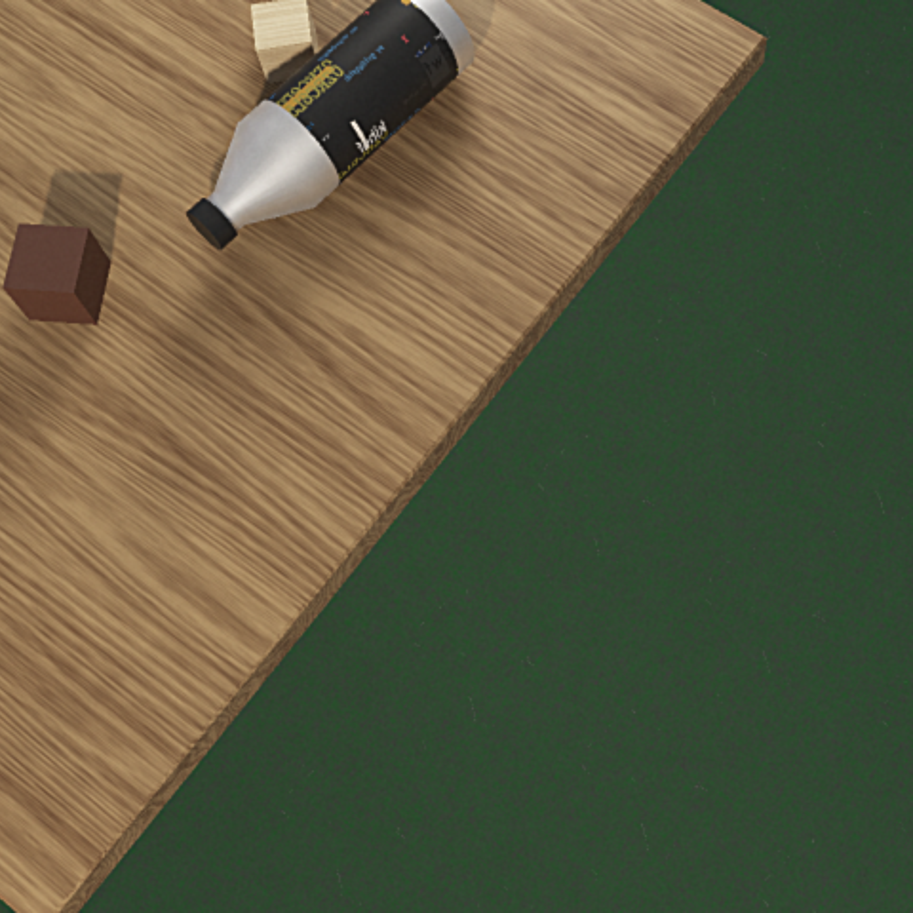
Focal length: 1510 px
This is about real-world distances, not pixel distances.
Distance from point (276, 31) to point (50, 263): 0.204m
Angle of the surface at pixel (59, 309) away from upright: 0°
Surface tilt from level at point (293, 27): 0°
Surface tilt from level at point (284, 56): 89°
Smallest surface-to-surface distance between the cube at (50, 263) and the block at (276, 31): 0.155m
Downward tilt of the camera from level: 68°
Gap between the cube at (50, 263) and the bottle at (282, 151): 0.056m
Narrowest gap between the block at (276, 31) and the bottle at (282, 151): 0.014m
